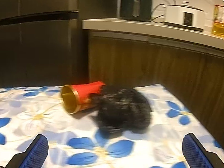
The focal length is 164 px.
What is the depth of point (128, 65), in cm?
83.8
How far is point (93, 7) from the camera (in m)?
0.865
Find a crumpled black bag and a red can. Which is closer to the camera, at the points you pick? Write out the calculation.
Crumpled black bag: at (125, 110), depth ≈ 26.4 cm
Red can: at (81, 97), depth ≈ 29.2 cm
Comparison: 26.4 < 29.2
Closer: crumpled black bag
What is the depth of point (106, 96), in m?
0.278
